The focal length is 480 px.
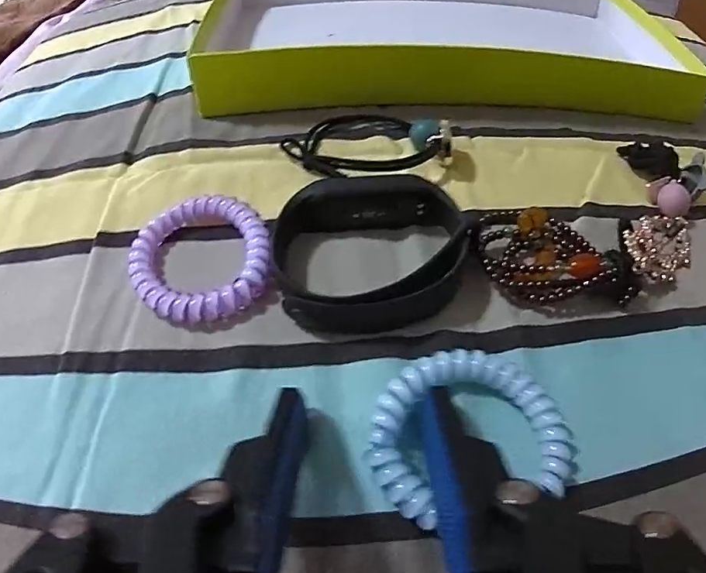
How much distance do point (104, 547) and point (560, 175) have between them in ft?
0.649

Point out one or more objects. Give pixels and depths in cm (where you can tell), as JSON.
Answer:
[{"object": "beaded bracelet", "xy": [555, 265]}, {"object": "black cord tie", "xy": [361, 149]}, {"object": "light blue spiral hair tie", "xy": [538, 418]}, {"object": "empty green box", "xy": [446, 76], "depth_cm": 19.6}, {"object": "purple spiral tie", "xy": [198, 269]}, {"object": "black band", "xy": [369, 254]}]

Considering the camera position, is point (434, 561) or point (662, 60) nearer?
point (434, 561)

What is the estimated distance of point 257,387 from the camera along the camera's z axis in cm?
13.1

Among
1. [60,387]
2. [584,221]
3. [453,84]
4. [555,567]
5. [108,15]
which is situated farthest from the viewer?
[108,15]

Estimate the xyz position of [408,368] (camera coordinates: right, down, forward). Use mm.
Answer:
(15, 23, 132)

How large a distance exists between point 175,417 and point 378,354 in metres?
0.062

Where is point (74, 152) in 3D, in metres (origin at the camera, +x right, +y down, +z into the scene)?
(-0.138, -0.065, 0.200)

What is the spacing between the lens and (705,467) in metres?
0.109

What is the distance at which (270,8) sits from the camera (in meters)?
0.289

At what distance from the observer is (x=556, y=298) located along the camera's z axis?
140 mm

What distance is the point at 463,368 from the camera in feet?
0.417

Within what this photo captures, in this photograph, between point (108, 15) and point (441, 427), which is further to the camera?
point (108, 15)

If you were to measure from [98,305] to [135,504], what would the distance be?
0.233 ft

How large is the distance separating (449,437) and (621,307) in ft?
0.289

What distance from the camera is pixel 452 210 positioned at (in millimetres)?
149

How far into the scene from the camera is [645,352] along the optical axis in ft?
0.439

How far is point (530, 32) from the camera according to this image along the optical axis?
264 mm
